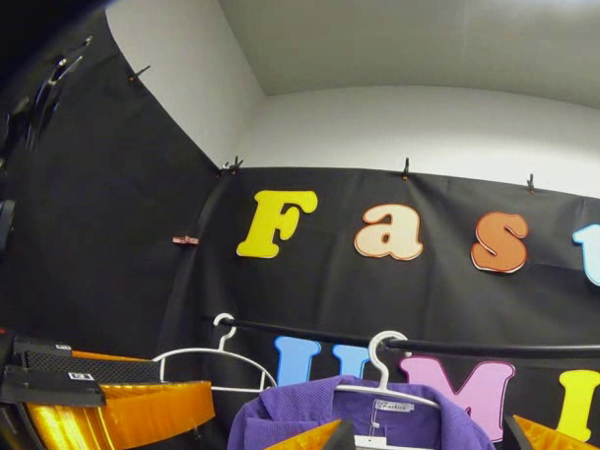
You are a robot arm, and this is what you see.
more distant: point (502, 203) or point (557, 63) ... point (557, 63)
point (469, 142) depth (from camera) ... 1.68 m
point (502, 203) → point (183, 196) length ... 1.27 m
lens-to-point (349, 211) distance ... 1.14 m
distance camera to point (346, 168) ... 1.30 m
